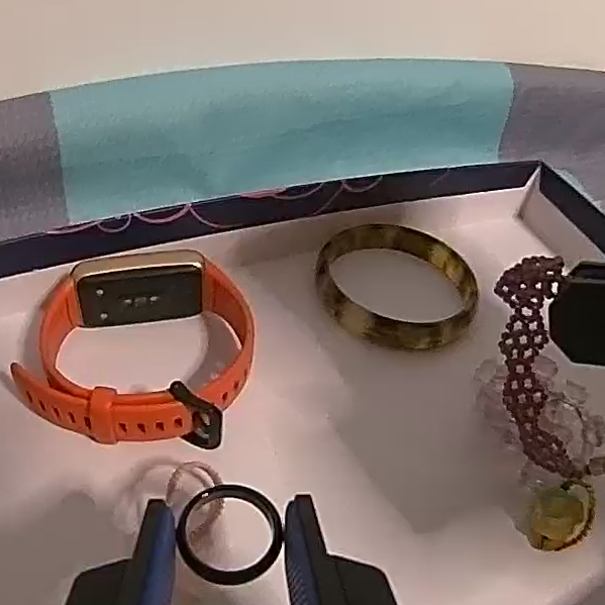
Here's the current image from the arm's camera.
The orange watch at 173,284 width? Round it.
0.07m.
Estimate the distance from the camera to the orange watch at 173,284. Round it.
0.20m.
